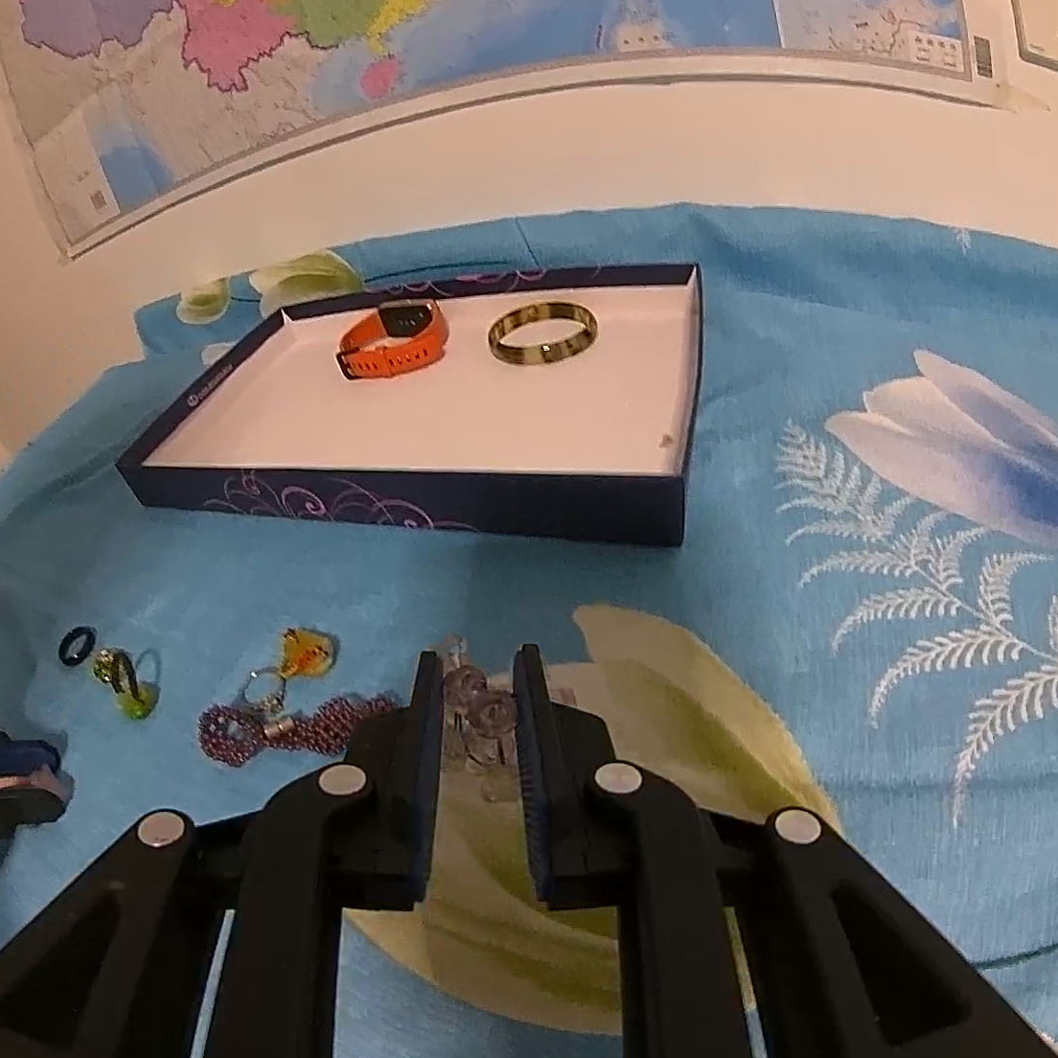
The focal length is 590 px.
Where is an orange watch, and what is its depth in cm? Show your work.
Position in the image: (409, 321)
Opposite edges: (336, 355), (447, 322)
Span in the image = √((447 - 336)² + (355 - 322)²) = 116 px
Physical span ≈ 6.8 cm
Depth = focal length × physical span / span in the image = 590 × 6.8 / 116 = 34.6 cm
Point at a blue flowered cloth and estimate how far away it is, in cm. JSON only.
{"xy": [941, 607], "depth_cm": 14.3}
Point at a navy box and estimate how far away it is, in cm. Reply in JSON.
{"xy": [472, 443], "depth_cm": 26.5}
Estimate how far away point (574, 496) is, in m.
0.19
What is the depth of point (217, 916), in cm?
6.4
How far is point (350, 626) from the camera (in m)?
0.20
